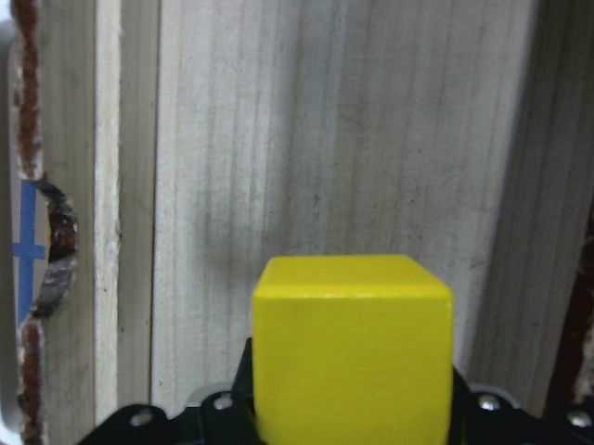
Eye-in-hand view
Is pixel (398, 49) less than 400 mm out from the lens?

Yep.

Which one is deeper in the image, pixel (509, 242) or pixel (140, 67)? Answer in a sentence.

In this photo, of pixel (140, 67) and pixel (509, 242), the more distant one is pixel (509, 242).

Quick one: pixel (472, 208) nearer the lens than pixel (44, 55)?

Nope.

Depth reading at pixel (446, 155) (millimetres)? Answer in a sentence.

The camera is separated from pixel (446, 155) by 190 mm.

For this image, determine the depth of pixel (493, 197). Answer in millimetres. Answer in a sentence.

The camera's distance to pixel (493, 197) comes out to 194 mm.

